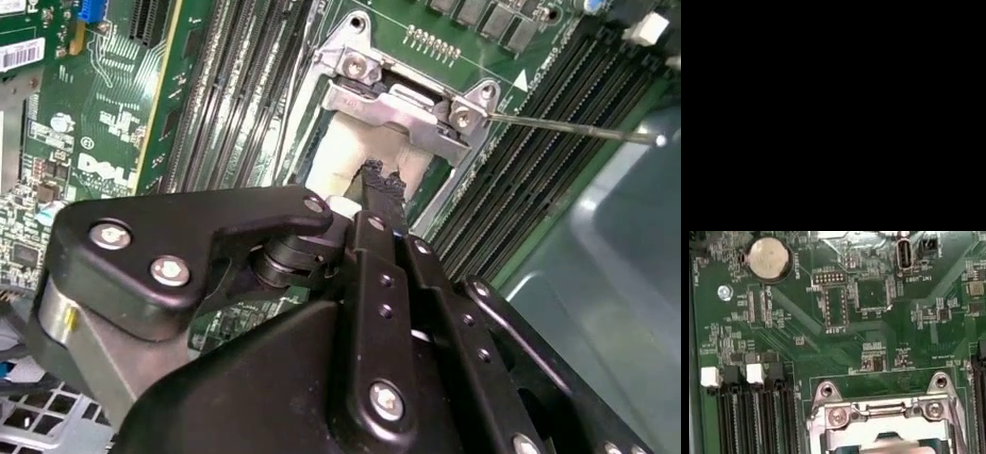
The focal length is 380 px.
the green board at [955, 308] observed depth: 18.2 cm.
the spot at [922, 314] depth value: 18.4 cm.
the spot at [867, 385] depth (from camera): 18.6 cm.
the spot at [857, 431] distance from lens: 18.0 cm.
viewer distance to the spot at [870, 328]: 18.6 cm.
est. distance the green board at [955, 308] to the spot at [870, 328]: 4.3 cm.
